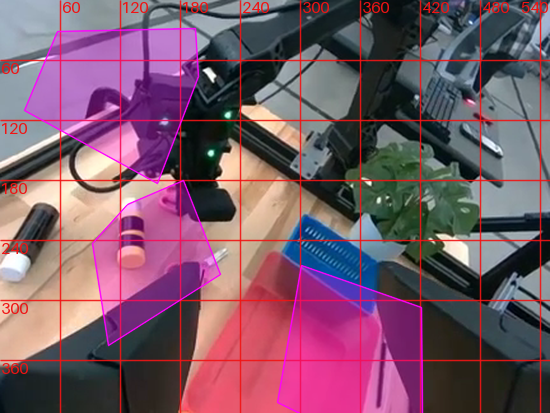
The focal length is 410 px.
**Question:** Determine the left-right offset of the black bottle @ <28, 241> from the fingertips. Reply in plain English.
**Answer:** 26.7 centimeters to the left to line up with the black bottle @ <28, 241>.

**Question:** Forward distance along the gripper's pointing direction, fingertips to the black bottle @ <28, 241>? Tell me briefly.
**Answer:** Roughly 32.8 centimeters ahead of the tips.

